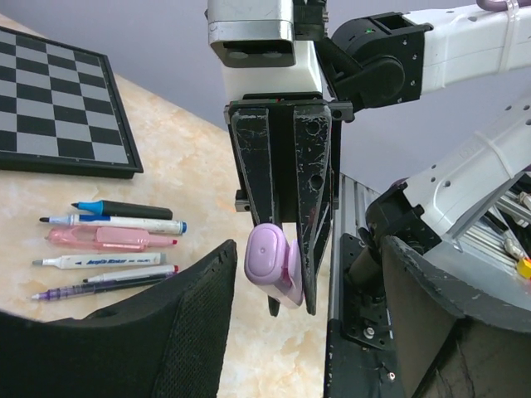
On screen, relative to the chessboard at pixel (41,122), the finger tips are lower.
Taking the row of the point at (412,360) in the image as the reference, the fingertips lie above it.
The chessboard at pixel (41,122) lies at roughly 41.6 cm from the camera.
